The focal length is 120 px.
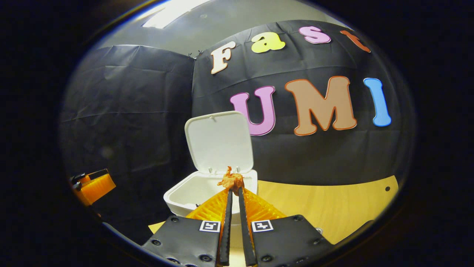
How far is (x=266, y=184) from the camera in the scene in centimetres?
69.6

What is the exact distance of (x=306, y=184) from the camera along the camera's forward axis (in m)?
0.59

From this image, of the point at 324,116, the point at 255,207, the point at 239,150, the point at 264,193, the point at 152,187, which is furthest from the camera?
the point at 152,187

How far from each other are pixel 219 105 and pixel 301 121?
59.1 cm

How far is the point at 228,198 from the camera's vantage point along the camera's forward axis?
0.12 m

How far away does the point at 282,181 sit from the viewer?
2.218 ft

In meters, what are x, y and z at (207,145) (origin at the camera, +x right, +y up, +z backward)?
(-0.089, 0.001, -0.392)

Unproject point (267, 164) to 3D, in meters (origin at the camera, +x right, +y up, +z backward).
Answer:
(0.199, -0.131, -0.712)

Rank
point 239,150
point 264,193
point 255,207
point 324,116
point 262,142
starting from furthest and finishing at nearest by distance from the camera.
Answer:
point 262,142 > point 264,193 > point 324,116 > point 239,150 > point 255,207

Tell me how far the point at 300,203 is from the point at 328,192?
0.19 metres

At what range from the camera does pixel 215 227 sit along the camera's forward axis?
63 millimetres

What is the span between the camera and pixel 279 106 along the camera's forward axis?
0.60 m

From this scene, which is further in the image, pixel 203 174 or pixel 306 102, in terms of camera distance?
pixel 306 102

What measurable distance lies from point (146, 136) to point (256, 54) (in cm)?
112.0

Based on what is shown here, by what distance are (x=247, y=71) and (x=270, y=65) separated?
0.17 meters

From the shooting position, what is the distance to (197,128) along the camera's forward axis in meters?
0.38

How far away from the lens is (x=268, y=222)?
2.65 inches

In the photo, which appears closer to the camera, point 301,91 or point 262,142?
point 301,91

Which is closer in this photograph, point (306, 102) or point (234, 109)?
point (306, 102)

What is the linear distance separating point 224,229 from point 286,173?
0.67 metres

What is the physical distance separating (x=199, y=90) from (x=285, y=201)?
3.865 ft

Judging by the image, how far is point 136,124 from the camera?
801 mm

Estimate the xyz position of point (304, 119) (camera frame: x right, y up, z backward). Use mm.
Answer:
(353, 147, -530)
